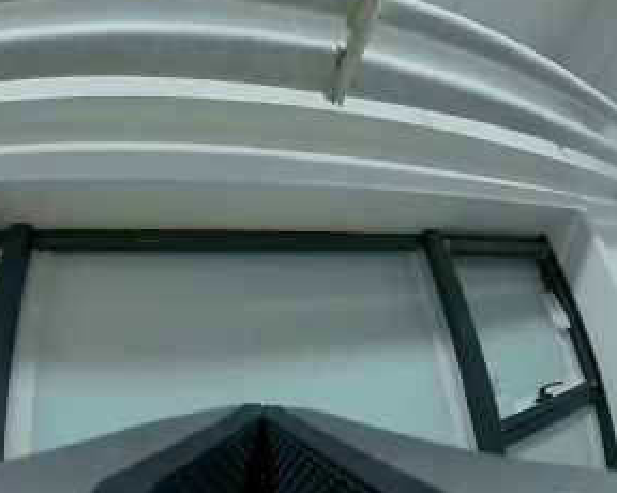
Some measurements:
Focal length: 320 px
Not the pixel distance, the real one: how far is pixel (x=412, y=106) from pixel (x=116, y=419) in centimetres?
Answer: 141.2 cm
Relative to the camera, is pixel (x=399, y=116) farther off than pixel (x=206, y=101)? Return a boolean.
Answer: True
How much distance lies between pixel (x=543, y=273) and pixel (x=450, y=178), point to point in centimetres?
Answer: 98.9 cm
